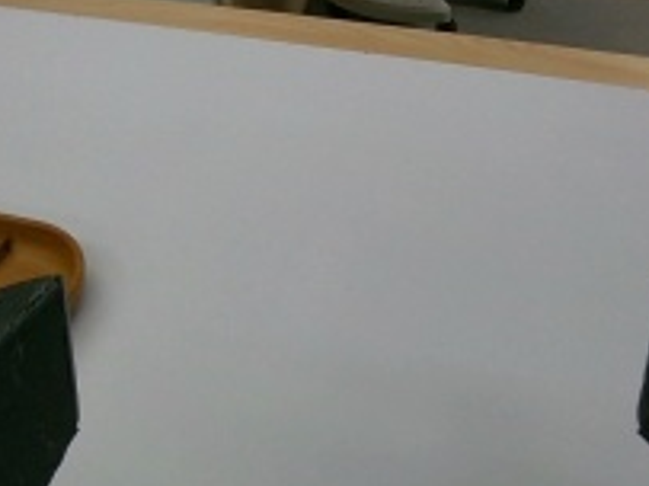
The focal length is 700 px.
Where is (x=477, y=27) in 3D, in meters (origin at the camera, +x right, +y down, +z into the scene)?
(0.420, -0.593, 1.943)

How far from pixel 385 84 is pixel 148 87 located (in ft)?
0.429

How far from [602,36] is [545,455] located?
194.3 cm

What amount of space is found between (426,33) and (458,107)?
148 mm

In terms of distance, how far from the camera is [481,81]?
1.287ft

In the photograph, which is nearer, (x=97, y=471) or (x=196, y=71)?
(x=97, y=471)

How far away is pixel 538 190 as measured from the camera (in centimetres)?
31.1

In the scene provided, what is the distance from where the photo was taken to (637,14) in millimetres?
2033

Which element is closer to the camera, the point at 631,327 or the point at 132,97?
the point at 631,327

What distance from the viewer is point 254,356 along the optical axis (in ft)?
0.765

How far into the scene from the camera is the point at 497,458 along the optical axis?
0.204 metres

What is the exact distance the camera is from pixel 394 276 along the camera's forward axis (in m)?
0.266

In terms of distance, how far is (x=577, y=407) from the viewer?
0.218 metres

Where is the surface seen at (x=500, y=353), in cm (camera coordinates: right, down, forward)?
(5.9, 3.7, 23.6)

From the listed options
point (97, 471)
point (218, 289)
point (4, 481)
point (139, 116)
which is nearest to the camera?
point (4, 481)

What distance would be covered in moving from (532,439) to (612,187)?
15.0 centimetres

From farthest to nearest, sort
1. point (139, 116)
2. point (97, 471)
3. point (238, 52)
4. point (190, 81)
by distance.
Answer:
point (238, 52), point (190, 81), point (139, 116), point (97, 471)

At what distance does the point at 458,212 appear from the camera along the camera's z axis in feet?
0.975

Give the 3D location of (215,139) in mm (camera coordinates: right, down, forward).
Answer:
(-54, -51, 341)

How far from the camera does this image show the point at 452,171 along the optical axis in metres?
0.322

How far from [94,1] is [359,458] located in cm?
45.6

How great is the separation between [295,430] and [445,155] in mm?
171

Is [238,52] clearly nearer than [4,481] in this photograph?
No
